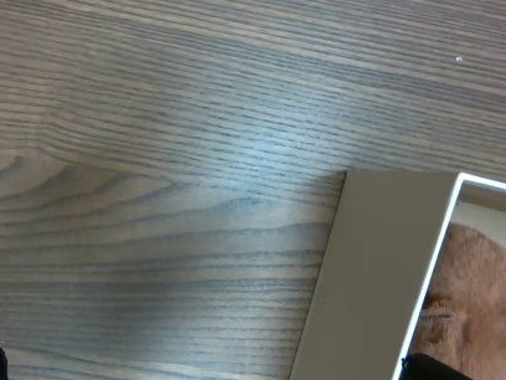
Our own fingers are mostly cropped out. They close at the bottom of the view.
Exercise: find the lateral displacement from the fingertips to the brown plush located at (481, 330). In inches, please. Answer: right 4.6
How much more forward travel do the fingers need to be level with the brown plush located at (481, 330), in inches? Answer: 2.4
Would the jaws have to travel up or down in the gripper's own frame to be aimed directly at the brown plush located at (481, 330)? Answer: down
